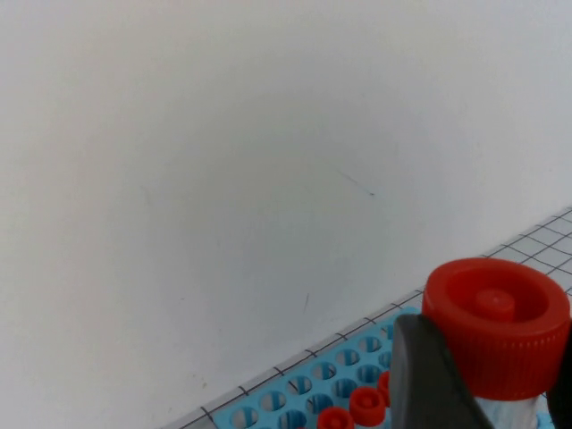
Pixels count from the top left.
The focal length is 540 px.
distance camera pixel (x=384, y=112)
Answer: Around 58.2 centimeters
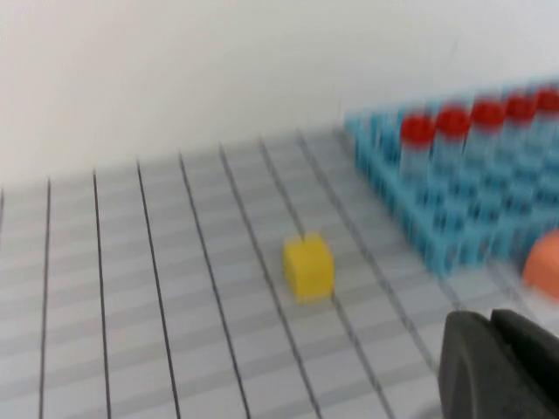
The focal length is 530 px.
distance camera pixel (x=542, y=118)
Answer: Around 56.8 centimeters
